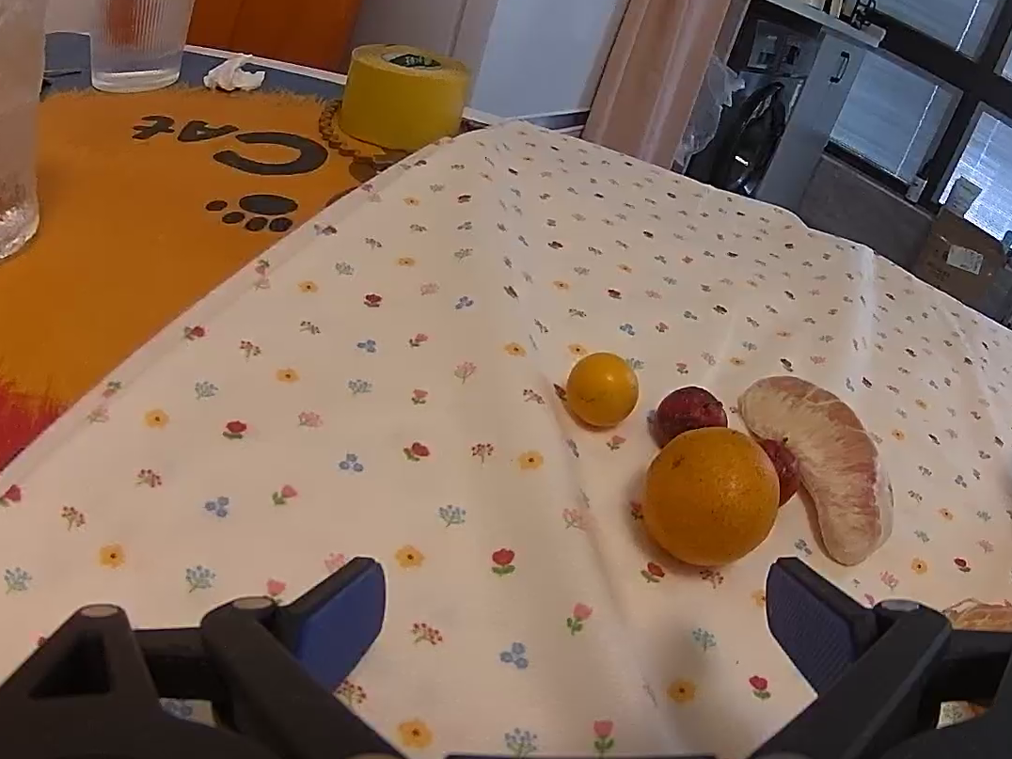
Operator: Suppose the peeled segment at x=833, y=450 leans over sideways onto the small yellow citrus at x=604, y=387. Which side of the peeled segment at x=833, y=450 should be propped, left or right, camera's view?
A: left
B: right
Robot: A
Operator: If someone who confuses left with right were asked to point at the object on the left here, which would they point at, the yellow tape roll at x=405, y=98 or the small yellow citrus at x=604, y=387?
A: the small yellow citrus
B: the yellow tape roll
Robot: A
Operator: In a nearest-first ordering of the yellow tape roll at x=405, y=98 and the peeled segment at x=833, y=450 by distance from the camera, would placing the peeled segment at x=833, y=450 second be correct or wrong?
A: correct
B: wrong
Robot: B
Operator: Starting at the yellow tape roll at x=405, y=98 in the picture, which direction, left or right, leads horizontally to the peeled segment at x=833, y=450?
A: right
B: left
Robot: A
